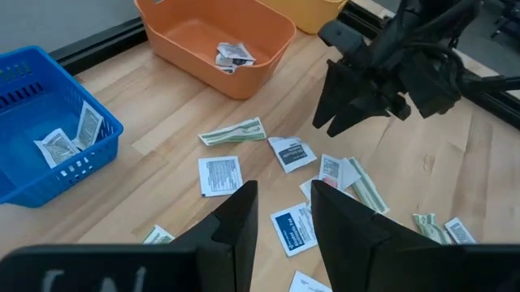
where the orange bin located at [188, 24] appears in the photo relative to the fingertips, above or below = Above.
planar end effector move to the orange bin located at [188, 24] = 136 mm to the left, 101 mm up.
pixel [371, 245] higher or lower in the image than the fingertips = Lower.
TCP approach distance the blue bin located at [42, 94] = 214 mm.
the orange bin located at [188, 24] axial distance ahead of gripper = 391 mm.
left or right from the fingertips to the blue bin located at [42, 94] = Left.
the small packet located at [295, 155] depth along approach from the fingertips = 234 mm.
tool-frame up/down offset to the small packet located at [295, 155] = 74 mm down.
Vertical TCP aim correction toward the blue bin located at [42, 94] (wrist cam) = Up.
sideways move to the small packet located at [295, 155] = 34 mm to the right.
